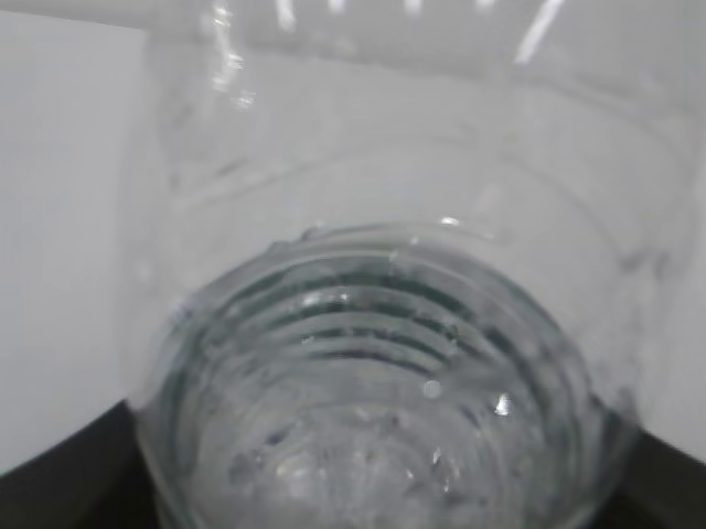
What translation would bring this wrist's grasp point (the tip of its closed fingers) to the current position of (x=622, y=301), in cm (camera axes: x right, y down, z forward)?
(10.8, -0.3, 9.8)

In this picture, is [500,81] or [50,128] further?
[500,81]

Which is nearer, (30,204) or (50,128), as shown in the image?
(30,204)

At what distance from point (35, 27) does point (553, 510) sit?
1.552 ft

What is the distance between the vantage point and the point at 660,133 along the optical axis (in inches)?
13.33

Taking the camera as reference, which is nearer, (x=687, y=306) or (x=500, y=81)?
(x=687, y=306)

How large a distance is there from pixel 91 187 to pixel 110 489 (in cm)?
22.0

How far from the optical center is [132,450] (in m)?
0.08

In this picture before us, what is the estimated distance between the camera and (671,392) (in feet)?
0.60

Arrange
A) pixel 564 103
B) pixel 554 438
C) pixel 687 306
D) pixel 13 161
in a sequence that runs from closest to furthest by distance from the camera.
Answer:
1. pixel 554 438
2. pixel 687 306
3. pixel 13 161
4. pixel 564 103

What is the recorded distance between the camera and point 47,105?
0.32 meters

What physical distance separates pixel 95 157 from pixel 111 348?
133mm

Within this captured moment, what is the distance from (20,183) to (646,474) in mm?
275

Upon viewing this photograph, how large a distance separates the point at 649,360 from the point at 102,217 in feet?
0.75

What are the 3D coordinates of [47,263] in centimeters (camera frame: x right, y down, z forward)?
(-12.1, 0.8, 21.5)

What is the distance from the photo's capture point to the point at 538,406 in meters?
0.09

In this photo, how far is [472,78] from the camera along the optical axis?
1.323 feet

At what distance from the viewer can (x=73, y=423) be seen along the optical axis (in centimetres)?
16.2

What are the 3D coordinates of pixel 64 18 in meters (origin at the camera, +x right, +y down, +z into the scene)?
(-0.245, -0.191, 0.460)

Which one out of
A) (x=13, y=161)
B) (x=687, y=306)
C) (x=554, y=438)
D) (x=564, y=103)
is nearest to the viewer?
(x=554, y=438)

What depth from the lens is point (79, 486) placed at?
67 mm

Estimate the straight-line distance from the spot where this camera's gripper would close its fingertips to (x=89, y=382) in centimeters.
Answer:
10.0

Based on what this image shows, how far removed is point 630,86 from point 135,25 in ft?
1.27

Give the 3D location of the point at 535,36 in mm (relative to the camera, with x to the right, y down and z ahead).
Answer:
(128, -148, 388)

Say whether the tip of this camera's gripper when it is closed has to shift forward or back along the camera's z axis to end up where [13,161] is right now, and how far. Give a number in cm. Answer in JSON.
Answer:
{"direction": "forward", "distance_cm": 14.8}

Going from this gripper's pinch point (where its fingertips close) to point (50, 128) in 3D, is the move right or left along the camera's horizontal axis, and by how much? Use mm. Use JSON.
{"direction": "left", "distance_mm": 165}

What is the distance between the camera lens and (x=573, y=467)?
0.08 meters
